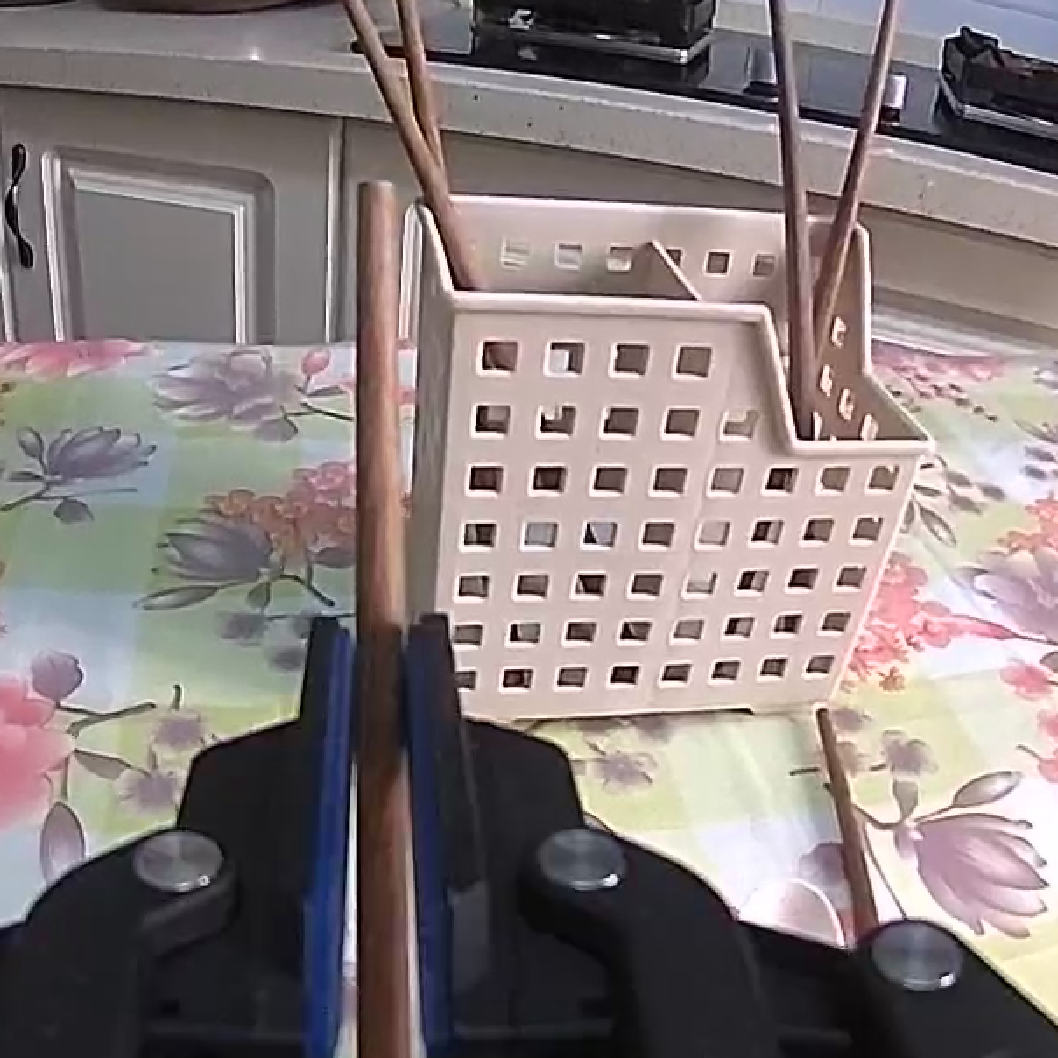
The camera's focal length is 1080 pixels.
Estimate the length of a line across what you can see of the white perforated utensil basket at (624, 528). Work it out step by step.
Actual size ≈ 15.9 cm
Edge pixels: (663, 710), (680, 209)
Size in pixels = √((680 - 663)² + (710 - 209)²) = 501 px
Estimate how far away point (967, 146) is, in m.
0.732
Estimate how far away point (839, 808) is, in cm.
29.2
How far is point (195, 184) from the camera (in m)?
0.954
